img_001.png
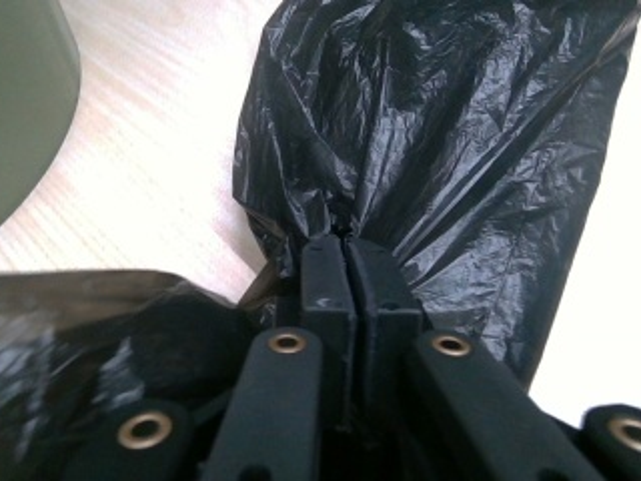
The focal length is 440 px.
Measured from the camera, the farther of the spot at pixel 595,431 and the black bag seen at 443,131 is the black bag seen at 443,131.
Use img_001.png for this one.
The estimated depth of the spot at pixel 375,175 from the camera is 3.9in.
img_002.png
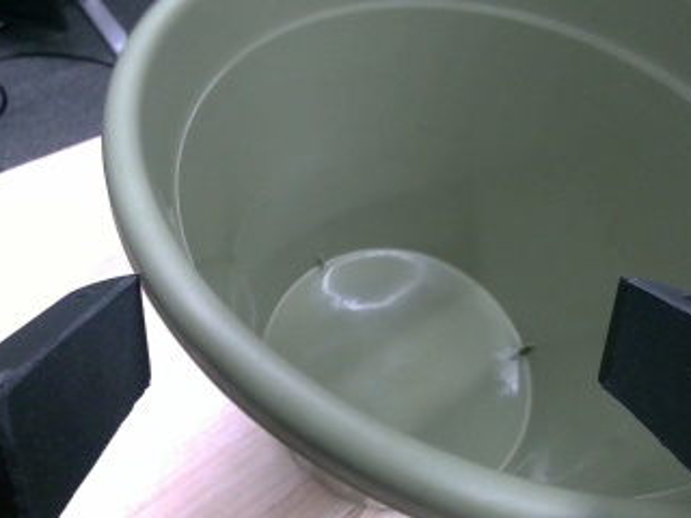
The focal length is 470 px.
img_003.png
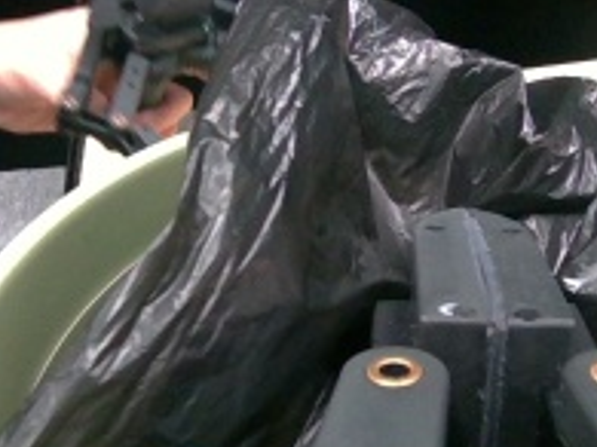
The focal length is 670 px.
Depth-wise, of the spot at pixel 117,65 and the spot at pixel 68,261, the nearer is the spot at pixel 68,261.
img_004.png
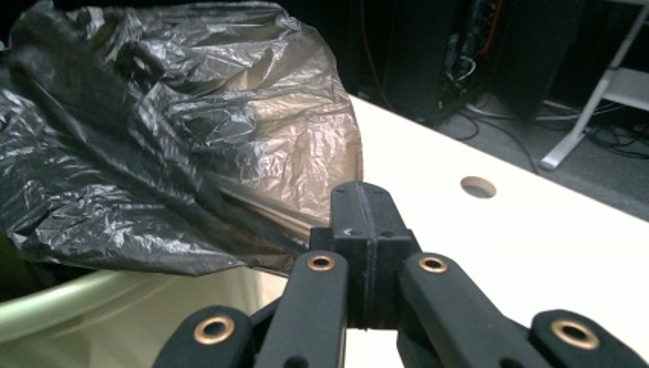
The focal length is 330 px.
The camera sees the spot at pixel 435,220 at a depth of 16.3in.
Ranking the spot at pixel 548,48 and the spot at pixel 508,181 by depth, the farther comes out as the spot at pixel 548,48.
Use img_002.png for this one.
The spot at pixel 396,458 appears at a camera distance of 2.7in.
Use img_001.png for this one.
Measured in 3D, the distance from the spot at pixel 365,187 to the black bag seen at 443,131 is 0.9in.
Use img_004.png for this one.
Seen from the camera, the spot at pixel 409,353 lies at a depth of 2.7in.
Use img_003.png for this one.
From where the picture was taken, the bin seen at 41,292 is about 7.7in away.
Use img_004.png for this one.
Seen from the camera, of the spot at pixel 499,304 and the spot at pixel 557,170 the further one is the spot at pixel 557,170.
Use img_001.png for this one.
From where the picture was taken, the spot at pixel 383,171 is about 3.9in away.
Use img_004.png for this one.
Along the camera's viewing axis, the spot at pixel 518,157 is 65.4in out.
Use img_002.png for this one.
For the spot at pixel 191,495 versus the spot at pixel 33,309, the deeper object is the spot at pixel 33,309.
